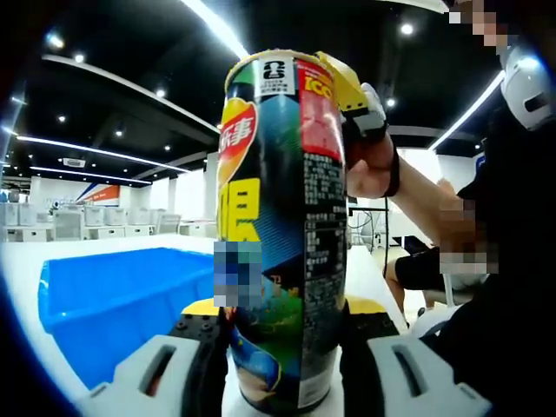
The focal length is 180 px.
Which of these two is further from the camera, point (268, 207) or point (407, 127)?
point (407, 127)

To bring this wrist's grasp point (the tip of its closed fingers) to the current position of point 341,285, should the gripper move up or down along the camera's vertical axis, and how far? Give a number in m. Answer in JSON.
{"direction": "up", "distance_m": 0.019}

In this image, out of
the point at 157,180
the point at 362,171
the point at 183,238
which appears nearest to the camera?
the point at 362,171

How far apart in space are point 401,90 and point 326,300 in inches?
134.42

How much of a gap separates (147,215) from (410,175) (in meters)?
2.808

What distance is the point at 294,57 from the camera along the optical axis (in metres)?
0.062

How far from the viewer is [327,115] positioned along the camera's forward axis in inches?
2.66

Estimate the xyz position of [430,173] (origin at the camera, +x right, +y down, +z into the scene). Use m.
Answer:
(3.592, -0.942, 3.362)

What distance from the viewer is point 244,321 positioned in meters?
0.063

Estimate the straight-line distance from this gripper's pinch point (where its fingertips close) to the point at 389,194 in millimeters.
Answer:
203

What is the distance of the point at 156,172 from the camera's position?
523.5cm

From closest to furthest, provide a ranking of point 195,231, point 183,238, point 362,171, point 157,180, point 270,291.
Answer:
point 270,291 < point 362,171 < point 183,238 < point 195,231 < point 157,180

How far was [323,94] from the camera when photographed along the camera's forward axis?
0.067 metres

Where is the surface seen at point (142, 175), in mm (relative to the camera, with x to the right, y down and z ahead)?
(-5210, -1346, 5143)

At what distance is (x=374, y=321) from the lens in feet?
0.220

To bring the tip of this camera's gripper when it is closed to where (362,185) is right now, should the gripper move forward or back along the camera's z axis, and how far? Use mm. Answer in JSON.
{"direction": "forward", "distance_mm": 79}

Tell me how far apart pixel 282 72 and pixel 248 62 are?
21 millimetres

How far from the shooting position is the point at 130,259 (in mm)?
195

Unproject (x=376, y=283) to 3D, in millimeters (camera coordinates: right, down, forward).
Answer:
(174, 135, 294)

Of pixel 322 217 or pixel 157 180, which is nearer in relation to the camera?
pixel 322 217

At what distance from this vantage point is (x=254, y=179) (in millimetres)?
62

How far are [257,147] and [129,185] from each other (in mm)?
7689

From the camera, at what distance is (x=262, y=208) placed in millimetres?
61

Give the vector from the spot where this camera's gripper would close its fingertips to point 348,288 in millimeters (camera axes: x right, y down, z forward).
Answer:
(116, 84, 162)

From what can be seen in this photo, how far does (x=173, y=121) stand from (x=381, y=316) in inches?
161.96

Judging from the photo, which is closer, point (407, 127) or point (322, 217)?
point (322, 217)

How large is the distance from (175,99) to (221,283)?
344.9 centimetres
